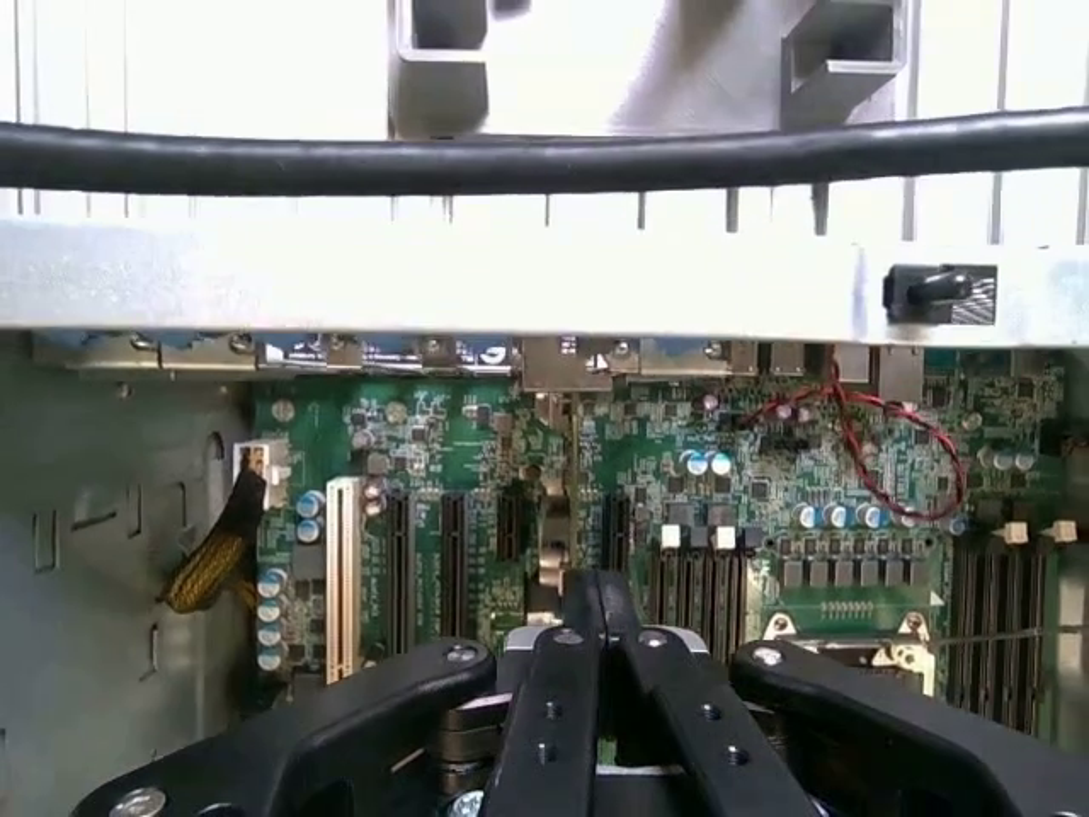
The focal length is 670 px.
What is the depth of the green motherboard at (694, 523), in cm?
26.3
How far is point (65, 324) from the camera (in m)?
0.098
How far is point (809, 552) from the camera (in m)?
0.264
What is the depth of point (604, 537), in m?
0.256
